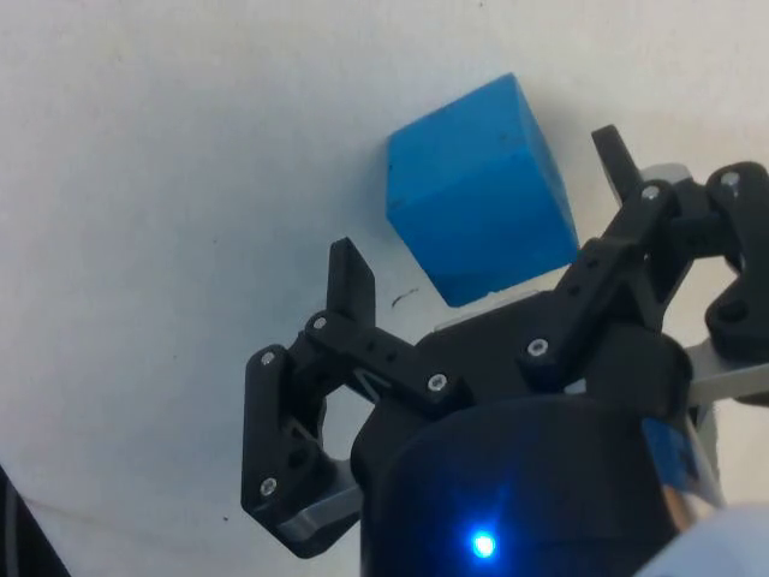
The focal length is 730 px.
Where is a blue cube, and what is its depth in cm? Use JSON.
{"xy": [476, 192], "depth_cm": 22.7}
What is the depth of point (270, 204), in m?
0.297
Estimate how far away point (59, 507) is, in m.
0.455
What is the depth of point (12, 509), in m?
0.456
